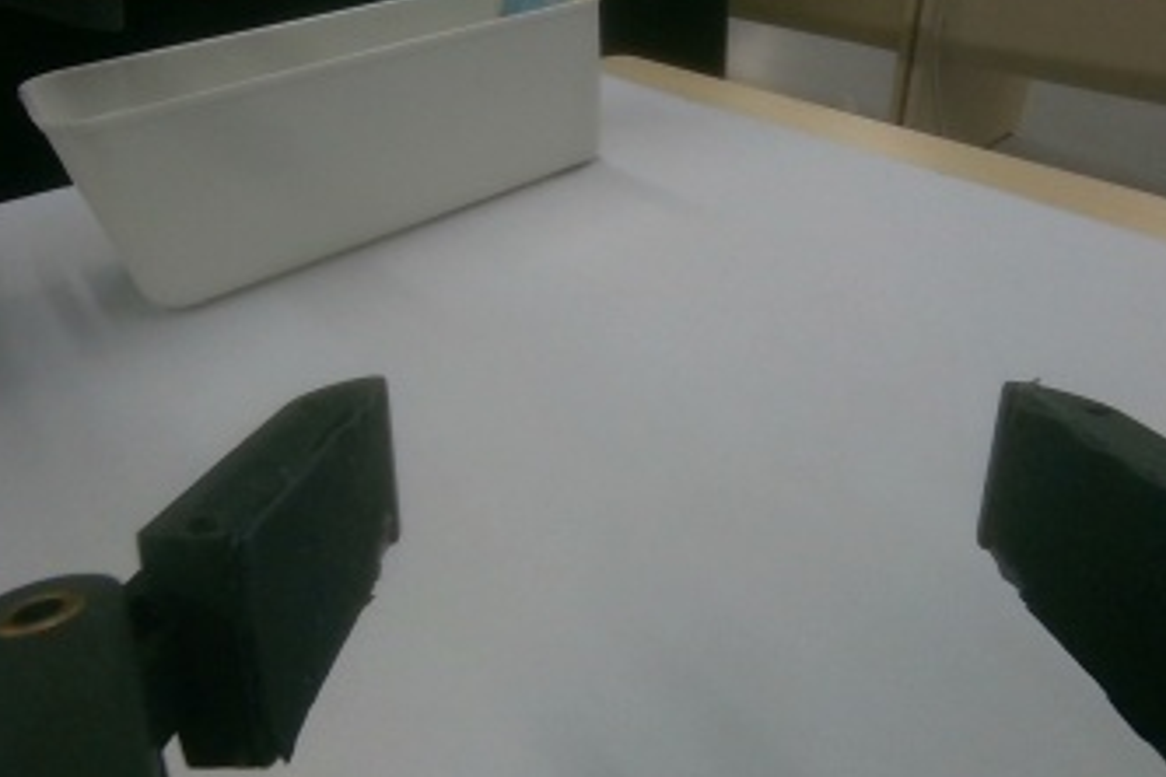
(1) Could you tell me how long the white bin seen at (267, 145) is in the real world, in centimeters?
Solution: 25.7 cm.
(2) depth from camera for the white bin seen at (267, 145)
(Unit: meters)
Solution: 0.342 m.
